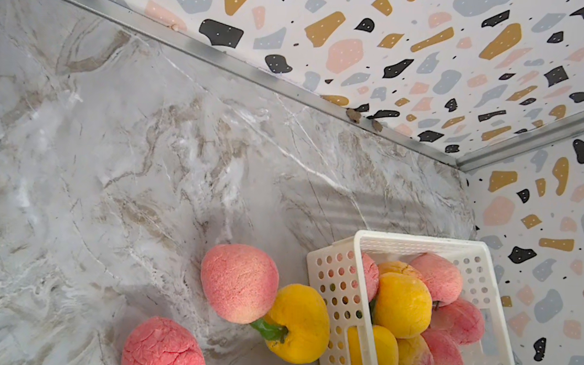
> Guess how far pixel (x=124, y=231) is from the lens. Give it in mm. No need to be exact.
308 mm
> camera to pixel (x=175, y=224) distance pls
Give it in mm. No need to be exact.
348 mm
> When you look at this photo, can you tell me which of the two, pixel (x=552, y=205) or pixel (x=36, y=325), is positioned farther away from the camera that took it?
pixel (x=552, y=205)
